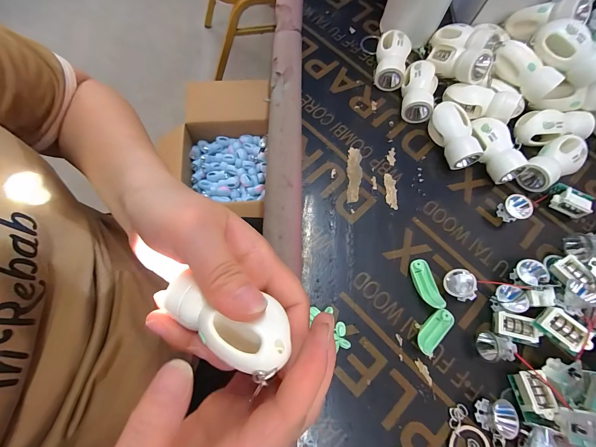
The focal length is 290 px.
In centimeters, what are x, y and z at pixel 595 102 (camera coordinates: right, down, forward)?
(28.7, -11.6, 28.2)

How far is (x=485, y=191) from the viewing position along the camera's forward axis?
284 mm

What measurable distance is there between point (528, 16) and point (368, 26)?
0.16 meters

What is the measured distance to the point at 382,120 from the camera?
1.014ft

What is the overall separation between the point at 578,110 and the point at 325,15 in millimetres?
292

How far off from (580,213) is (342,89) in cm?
25.7

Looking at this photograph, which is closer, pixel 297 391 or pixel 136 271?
pixel 297 391

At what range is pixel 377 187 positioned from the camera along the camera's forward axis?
282 millimetres

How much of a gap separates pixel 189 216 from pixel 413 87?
27.0 centimetres

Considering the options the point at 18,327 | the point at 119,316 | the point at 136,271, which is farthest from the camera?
the point at 136,271

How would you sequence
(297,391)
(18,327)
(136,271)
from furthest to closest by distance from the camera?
(136,271) > (18,327) > (297,391)

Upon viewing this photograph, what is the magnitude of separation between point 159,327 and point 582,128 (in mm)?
403

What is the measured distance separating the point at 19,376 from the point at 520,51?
49.0 centimetres

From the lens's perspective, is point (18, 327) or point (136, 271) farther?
point (136, 271)

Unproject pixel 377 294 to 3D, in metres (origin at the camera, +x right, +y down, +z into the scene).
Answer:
(0.067, 0.059, 0.245)

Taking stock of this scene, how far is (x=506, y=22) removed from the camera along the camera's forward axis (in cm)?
31.8

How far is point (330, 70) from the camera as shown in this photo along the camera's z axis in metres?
0.33

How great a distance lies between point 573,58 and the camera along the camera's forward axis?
262 mm

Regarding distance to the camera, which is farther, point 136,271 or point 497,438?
point 136,271

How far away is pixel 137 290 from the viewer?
11.16 inches

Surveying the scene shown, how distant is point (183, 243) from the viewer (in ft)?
0.43

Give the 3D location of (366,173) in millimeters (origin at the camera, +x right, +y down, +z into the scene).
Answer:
(67, -49, 286)

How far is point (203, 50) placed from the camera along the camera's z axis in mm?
1401
